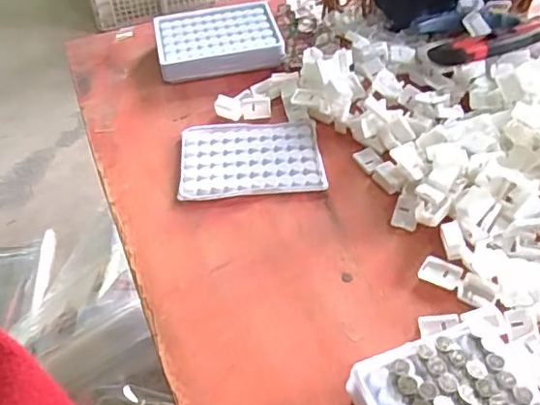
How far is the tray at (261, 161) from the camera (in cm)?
51.8
